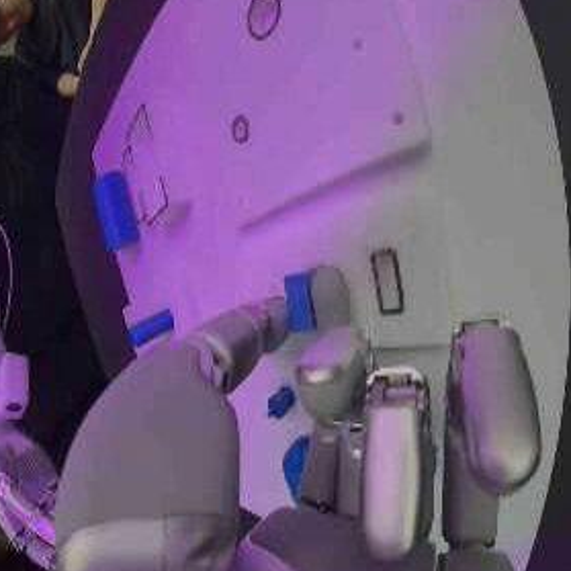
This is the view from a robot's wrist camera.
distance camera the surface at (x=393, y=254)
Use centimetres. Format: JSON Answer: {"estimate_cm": 11.1}
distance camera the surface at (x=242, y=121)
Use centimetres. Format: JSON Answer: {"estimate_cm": 14.3}
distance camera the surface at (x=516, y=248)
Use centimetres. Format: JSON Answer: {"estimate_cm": 8.6}
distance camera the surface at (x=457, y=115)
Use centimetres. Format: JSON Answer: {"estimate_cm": 9.2}
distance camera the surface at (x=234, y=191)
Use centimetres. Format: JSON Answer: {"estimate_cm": 15.6}
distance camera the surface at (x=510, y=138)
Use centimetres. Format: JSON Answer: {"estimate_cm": 8.1}
